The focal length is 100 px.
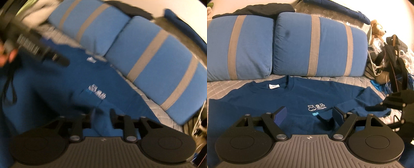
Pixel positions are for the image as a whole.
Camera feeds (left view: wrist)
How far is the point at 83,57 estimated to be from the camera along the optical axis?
39.9 cm

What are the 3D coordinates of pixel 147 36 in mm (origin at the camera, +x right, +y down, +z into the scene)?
(206, -235, 363)

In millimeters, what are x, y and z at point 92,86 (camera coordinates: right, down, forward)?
(-37, -2, 317)

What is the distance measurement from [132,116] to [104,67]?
0.231 m

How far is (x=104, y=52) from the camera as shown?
0.485 m

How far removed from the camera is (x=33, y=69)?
0.752ft

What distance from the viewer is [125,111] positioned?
0.292 m

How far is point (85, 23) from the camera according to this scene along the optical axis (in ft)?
1.503

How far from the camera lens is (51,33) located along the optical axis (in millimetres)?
508

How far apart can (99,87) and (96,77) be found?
4.9cm

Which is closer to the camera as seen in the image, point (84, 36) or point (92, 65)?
point (92, 65)

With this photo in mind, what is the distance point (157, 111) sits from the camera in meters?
0.339

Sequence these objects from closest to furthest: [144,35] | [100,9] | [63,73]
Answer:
1. [63,73]
2. [144,35]
3. [100,9]

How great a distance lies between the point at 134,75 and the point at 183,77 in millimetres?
237

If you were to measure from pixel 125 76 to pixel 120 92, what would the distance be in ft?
0.456

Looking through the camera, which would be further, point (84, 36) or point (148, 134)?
point (84, 36)

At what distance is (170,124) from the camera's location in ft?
1.127
